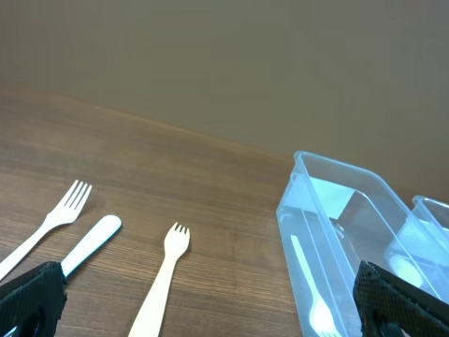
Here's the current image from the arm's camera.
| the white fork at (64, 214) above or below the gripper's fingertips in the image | above |
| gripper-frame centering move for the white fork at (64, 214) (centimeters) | left by 15.9, down by 11.7 |
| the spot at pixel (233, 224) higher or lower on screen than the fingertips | higher |
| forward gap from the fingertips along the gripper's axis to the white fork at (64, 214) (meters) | 0.203 |
